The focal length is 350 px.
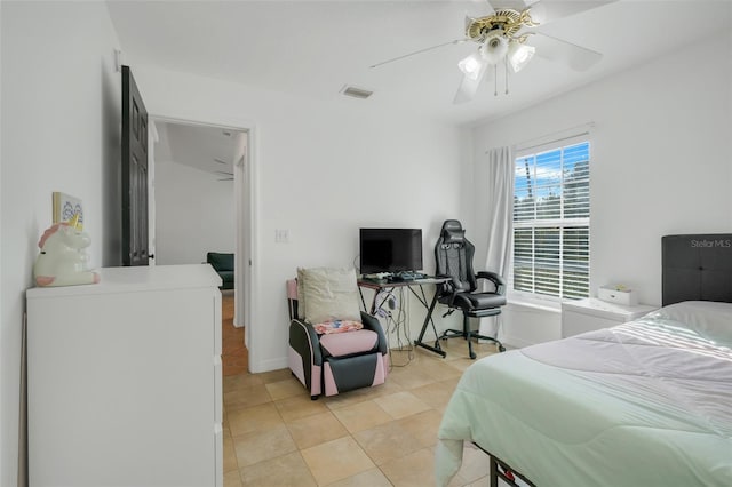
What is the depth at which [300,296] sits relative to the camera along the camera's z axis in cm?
291

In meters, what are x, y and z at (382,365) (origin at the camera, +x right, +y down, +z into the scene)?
(0.13, 0.95, 2.69)

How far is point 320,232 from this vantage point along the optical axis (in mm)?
3357

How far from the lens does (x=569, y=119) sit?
10.7 ft

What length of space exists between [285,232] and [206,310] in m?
2.08

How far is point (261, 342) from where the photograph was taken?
310 centimetres

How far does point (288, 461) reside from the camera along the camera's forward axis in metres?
1.86

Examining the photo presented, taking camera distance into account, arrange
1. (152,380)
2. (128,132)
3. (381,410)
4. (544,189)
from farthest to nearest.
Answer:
1. (544,189)
2. (381,410)
3. (128,132)
4. (152,380)

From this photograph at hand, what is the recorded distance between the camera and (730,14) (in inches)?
84.3

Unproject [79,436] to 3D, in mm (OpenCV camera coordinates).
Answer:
(-816, 549, 985)

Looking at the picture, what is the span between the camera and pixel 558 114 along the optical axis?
11.0 ft

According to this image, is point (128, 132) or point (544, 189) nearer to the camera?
point (128, 132)

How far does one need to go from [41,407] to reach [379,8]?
2.33 meters

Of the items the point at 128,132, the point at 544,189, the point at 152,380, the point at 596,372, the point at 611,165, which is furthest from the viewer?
the point at 544,189

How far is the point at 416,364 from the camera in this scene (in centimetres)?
329

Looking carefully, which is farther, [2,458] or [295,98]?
[295,98]

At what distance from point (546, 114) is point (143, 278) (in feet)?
12.1

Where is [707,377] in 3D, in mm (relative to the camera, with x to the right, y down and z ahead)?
(1291, 508, 1308)

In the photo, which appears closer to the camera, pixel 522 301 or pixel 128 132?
pixel 128 132

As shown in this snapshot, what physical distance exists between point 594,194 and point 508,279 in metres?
1.23

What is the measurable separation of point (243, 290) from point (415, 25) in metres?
3.43

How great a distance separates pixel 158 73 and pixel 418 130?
253cm

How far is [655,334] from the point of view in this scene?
1847 millimetres
